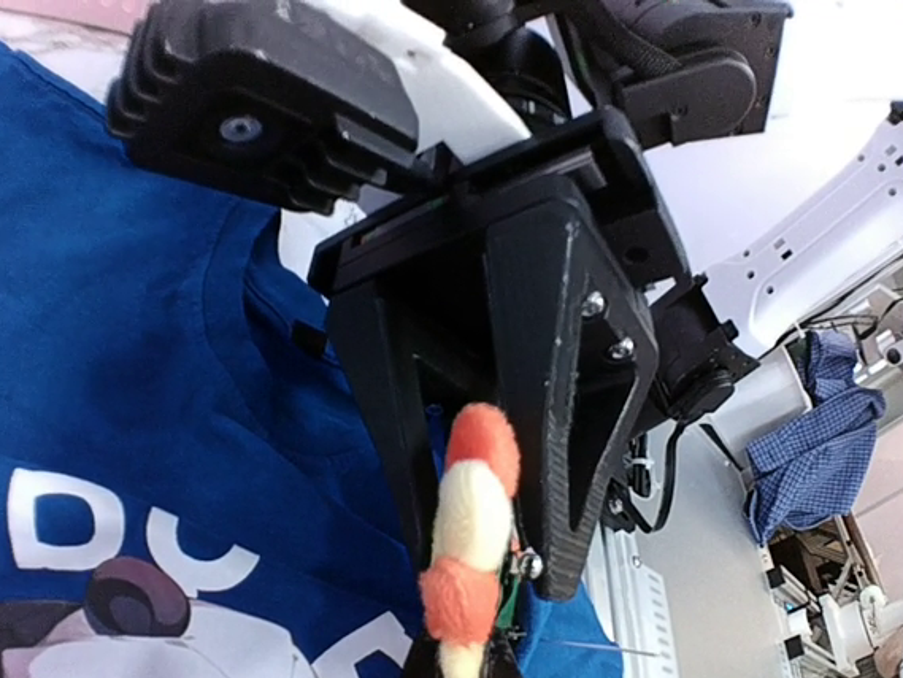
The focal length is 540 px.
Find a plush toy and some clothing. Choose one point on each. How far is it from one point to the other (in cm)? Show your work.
Plush toy: at (472, 535), depth: about 7.6 cm
Clothing: at (810, 464), depth: about 66.5 cm
Offset across the image: about 52.0 cm
Depth offset = 66.5 - 7.6 = 58.9 cm
Straight-line distance = sqrt(offset across the image^2 + depth offset^2) = sqrt(52.0^2 + 58.9^2) = 78.6 cm
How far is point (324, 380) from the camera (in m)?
0.216
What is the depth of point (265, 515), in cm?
16.9
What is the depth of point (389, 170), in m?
0.096
